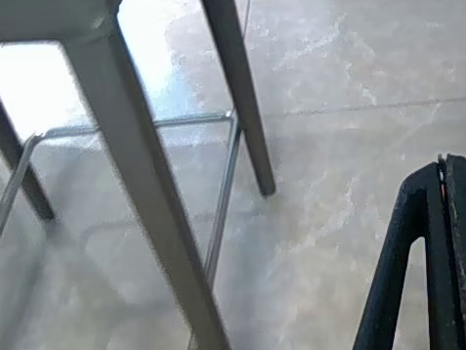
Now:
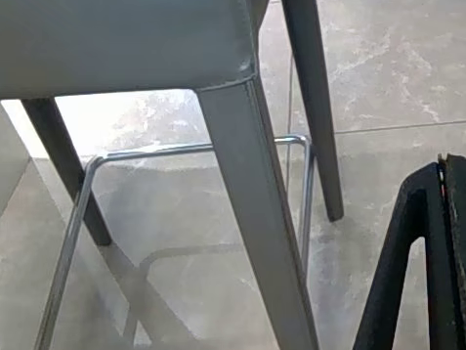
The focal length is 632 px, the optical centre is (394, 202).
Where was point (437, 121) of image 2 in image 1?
[374, 104]
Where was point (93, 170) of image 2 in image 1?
[32, 146]
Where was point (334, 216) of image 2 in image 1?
[266, 192]
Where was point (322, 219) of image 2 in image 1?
[255, 195]
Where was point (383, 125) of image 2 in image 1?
[323, 108]
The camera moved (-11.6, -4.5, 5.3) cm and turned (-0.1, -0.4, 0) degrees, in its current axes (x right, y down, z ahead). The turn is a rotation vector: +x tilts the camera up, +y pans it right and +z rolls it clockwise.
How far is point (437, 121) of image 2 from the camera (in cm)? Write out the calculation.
Match in image 1: (374, 104)
Lens distortion: small
Without the rotation = (374, 104) rotated by (0.1, 0.4, 0) degrees = (378, 103)
Parallax in x = 378 - 437 = -59 px
Pixels from centre = 378 - 394 = -16 px
Depth = (focal length × move right - pixels from centre × move ahead) / parallax = (632 × (-11.6) - (-16) × 5.3) / (-59) = (-7331.2 - (-84.8)) / (-59) = -7246.4 / (-59) = 122.8 cm
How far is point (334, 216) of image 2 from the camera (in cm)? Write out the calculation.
Match in image 1: (266, 192)
Lens distortion: small
Without the rotation = (266, 192) rotated by (0.1, 0.4, 0) degrees = (271, 191)
Parallax in x = 271 - 334 = -63 px
Pixels from centre = 271 - 394 = -123 px
Depth = (focal length × move right - pixels from centre × move ahead) / parallax = (632 × (-11.6) - (-123) × 5.3) / (-63) = (-7331.2 - (-651.9)) / (-63) = -6679.3 / (-63) = 106.0 cm
